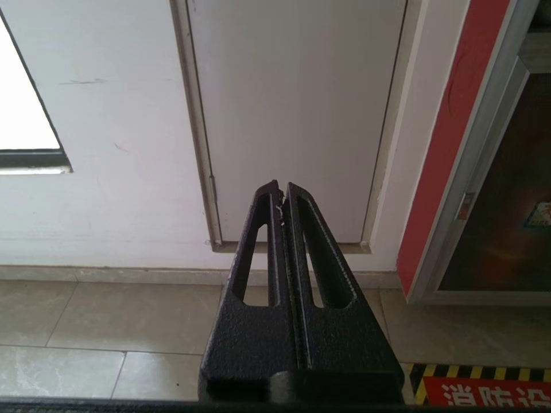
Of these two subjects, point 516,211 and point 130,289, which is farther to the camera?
point 130,289

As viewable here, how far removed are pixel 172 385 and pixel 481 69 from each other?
1194mm

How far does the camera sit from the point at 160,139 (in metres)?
1.054

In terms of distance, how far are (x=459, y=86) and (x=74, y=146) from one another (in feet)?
3.401

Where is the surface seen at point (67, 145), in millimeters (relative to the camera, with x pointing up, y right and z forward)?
(181, -620, 1072)

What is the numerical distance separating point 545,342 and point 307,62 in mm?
1180

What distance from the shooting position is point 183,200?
1202 millimetres

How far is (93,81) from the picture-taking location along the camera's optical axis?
94.8 centimetres

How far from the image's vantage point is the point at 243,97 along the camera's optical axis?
3.302 feet

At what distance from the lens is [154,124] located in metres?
1.024

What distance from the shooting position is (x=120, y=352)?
4.095 ft

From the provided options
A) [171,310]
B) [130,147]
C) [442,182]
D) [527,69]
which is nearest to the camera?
[527,69]

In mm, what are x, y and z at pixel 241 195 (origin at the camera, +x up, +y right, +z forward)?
(38, -112, 1223)

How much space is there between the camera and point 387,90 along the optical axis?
99.1cm

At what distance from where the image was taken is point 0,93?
105.6 cm

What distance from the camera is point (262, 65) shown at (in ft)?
3.117

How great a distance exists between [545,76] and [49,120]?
118.9 cm

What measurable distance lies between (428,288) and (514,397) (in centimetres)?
40.0

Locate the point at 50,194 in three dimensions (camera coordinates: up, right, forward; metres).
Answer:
(0.040, -0.753, 1.196)

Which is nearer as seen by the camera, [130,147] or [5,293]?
[130,147]

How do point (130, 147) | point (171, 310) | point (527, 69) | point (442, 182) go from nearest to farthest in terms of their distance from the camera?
point (527, 69) → point (442, 182) → point (130, 147) → point (171, 310)

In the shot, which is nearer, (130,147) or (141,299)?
(130,147)

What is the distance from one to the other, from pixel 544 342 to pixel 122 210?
145.9cm
